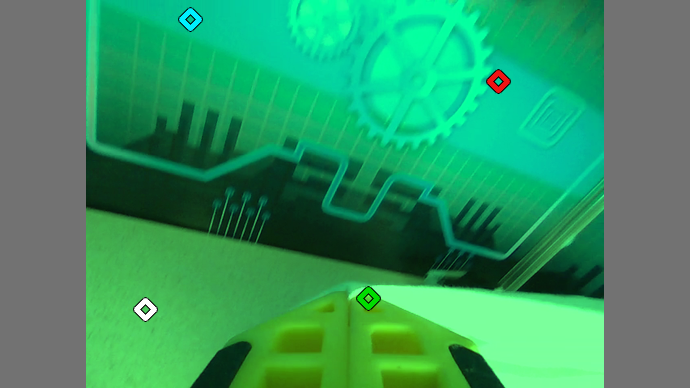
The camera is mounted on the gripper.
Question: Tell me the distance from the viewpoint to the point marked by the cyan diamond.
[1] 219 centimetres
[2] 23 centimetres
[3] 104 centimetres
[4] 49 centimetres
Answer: [4]

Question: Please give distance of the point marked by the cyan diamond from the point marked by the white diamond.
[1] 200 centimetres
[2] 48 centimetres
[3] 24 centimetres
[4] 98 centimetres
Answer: [2]

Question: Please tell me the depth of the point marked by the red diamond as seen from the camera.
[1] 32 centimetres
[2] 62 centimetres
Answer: [2]

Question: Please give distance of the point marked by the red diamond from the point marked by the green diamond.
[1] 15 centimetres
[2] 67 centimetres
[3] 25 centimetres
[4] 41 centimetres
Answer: [2]

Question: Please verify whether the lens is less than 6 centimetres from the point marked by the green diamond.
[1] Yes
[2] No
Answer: [2]

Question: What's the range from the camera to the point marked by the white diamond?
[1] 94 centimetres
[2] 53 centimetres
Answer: [2]

